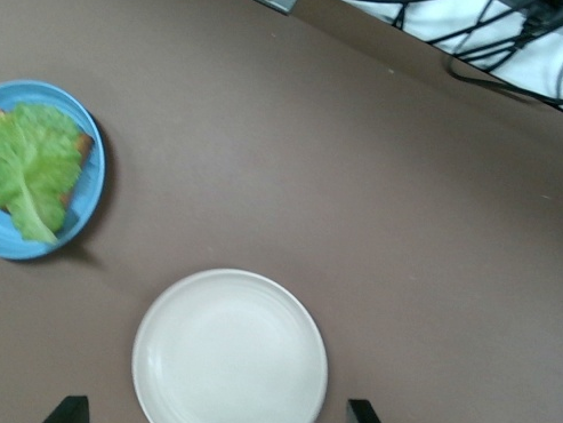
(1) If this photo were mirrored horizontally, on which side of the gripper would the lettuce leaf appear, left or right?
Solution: right
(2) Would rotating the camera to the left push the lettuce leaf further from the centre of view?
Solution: no
